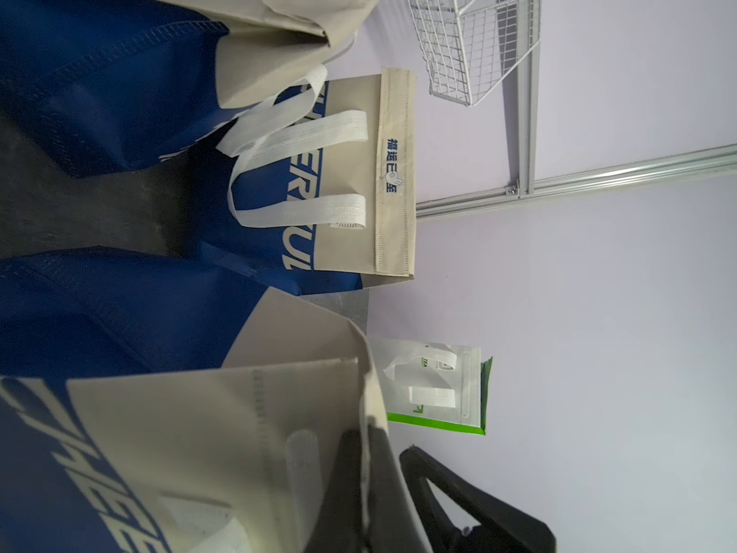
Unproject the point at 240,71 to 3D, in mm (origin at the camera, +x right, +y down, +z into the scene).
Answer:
(-70, -104, 164)

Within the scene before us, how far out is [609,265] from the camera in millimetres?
680

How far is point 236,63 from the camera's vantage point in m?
0.17

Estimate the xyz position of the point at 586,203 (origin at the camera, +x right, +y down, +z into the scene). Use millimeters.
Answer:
(493, -156, 730)

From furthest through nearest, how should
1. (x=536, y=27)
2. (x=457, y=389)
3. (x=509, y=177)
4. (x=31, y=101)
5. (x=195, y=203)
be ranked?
(x=509, y=177)
(x=457, y=389)
(x=536, y=27)
(x=195, y=203)
(x=31, y=101)

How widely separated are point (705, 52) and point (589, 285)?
1.272 feet

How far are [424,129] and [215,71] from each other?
1.770 feet

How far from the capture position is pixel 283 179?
0.948ft

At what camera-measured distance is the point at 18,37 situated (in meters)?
0.17

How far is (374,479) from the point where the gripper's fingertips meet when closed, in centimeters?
2.4

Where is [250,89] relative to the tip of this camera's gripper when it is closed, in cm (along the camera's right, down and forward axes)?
(-6.0, -14.5, 6.9)

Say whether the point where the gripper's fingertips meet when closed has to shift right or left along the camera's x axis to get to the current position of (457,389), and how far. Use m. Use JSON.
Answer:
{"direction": "right", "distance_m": 0.144}

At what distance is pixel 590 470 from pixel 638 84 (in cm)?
63.8

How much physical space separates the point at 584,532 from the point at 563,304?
1.286 ft

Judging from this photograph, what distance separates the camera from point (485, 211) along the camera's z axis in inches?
32.25

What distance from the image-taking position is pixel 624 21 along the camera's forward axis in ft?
1.47

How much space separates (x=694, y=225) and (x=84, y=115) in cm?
94.5

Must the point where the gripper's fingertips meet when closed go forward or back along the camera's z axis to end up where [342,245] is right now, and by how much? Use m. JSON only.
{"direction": "forward", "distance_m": 0.175}

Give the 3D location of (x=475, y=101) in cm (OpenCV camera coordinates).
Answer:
(12.7, -19.7, 37.5)

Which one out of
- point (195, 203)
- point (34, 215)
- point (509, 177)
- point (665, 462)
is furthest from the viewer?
point (509, 177)

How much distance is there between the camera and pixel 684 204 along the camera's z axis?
65.8 cm

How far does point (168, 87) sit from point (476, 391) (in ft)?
1.67

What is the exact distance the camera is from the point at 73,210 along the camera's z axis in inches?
9.91

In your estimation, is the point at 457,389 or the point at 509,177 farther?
the point at 509,177

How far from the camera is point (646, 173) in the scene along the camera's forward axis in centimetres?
68.0

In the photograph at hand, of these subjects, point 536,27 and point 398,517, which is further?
point 536,27
